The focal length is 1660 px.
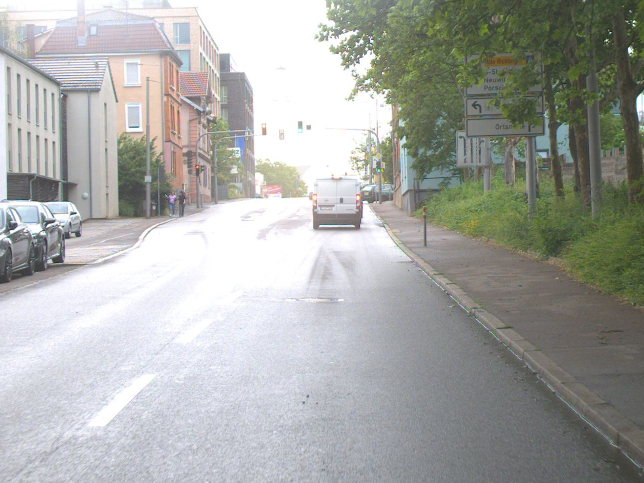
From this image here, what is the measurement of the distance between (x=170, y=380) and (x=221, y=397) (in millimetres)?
1105

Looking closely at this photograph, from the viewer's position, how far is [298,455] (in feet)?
32.0

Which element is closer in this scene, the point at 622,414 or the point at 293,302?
the point at 622,414

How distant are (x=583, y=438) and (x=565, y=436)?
192 mm

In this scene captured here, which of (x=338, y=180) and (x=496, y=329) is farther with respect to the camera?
(x=338, y=180)

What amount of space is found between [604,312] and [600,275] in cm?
566

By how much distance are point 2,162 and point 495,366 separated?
53.8 metres

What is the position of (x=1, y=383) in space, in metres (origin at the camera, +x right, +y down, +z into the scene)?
(-2.57, 1.13, 13.38)

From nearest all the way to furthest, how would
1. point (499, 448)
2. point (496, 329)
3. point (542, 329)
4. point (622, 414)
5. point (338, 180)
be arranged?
point (499, 448) → point (622, 414) → point (542, 329) → point (496, 329) → point (338, 180)

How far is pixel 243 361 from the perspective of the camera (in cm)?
1514

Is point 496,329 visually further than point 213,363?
Yes

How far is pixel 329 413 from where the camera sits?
1162 cm

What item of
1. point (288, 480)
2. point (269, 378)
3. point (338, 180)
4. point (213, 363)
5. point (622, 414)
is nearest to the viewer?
point (288, 480)

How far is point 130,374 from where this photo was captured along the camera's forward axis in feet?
45.4

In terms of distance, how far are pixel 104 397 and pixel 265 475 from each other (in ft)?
11.8

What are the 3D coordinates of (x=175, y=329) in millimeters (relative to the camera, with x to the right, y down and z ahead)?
(-1613, 968, 18313)

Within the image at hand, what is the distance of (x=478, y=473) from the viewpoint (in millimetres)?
9225

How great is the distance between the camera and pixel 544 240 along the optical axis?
122 ft

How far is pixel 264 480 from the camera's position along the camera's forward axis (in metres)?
8.98

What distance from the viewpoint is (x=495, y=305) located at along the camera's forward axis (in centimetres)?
2120

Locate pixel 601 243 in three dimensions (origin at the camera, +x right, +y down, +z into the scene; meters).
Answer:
(4.99, 0.04, 29.50)

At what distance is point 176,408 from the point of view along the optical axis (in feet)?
39.2

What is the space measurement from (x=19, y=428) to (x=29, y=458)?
1.18m
